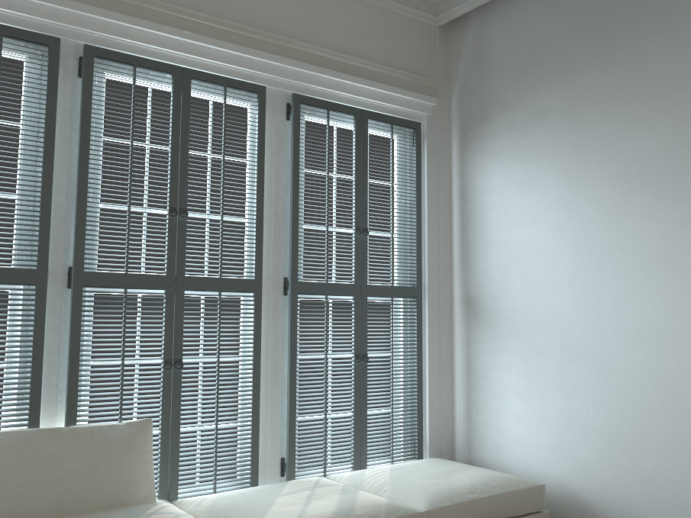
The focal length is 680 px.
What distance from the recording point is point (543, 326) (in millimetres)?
3429

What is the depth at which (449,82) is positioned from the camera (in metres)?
4.11

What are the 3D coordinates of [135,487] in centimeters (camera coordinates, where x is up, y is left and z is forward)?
(-91, 83, 271)

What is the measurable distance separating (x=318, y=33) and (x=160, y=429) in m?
2.15

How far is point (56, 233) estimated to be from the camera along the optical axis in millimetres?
2804

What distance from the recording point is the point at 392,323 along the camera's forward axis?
370 centimetres

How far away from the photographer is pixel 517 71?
367cm

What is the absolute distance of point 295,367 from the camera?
3.34m

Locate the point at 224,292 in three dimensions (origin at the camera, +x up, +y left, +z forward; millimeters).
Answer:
(-161, 581, 3257)

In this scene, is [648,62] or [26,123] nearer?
[26,123]

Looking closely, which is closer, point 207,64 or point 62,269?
point 62,269

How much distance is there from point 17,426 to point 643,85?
9.86 ft

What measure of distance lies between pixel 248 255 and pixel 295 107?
2.66ft

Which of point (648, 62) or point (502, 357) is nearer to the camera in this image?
point (648, 62)

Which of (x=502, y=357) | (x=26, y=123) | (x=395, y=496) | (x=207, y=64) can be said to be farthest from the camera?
(x=502, y=357)

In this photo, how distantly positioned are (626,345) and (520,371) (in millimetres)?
638

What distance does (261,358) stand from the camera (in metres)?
3.30

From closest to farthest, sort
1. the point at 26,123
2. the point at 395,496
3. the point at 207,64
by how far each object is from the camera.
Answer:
the point at 26,123
the point at 395,496
the point at 207,64

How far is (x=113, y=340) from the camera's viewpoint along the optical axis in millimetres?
2846

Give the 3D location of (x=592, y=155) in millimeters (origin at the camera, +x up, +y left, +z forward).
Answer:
(503, -1194, 3247)

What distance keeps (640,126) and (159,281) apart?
2264 millimetres

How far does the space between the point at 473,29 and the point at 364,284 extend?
5.48ft

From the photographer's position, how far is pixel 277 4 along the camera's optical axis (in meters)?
3.46
